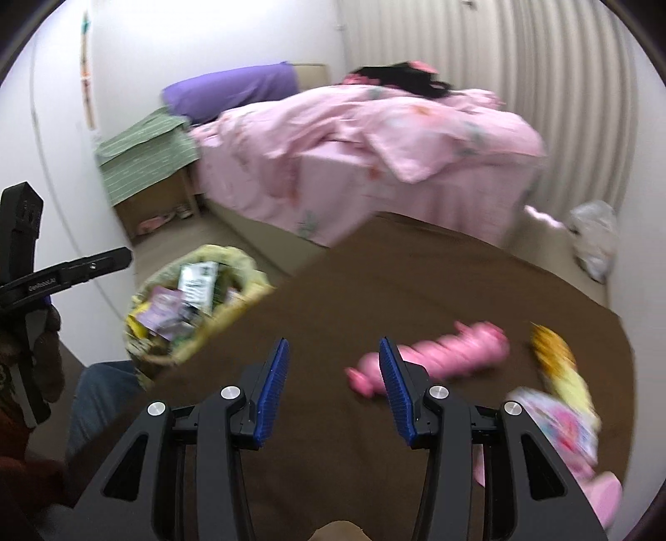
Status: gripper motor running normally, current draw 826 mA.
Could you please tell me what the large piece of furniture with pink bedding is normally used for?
Sleeping or resting
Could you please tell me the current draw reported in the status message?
826 mA
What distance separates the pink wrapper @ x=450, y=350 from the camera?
Somewhere near 20.6 cm.
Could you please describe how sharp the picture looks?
The picture is rather soft, with the items on the table and the background looking somewhat blurry.
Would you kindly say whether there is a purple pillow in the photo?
Yes, there is.
